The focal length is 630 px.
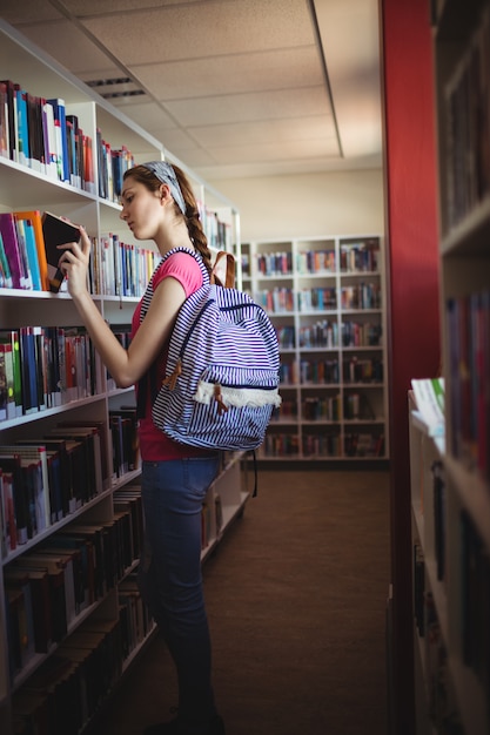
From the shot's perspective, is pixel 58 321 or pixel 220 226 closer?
pixel 58 321

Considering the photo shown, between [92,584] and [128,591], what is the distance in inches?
14.4

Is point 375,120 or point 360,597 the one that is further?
point 375,120

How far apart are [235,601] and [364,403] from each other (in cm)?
306

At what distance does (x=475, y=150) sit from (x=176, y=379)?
0.92 m

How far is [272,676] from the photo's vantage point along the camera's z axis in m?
2.23

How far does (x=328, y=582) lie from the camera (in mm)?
3029

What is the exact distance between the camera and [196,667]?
5.40 ft

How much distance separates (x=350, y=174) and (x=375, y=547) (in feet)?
11.8

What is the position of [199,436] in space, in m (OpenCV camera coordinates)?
(-0.11, 0.17, 1.55)

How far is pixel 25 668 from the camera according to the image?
1.65 m

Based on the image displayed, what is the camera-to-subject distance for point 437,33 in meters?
0.93

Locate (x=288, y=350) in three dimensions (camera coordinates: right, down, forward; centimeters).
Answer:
(39, -15, 573)

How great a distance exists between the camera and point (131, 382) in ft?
5.01

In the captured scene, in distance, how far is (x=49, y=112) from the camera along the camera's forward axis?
188 centimetres

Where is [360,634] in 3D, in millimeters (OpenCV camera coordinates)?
(457, 1062, 2516)

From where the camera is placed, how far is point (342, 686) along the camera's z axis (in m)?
2.16

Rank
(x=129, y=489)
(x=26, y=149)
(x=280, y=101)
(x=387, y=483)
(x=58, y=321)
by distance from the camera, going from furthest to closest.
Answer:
(x=387, y=483) > (x=280, y=101) > (x=129, y=489) > (x=58, y=321) > (x=26, y=149)

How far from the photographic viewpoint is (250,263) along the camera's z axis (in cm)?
579

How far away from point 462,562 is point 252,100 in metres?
3.34

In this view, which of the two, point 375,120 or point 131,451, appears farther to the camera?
point 375,120

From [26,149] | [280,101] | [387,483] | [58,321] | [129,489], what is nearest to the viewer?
[26,149]

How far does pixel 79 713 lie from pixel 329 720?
0.76 metres
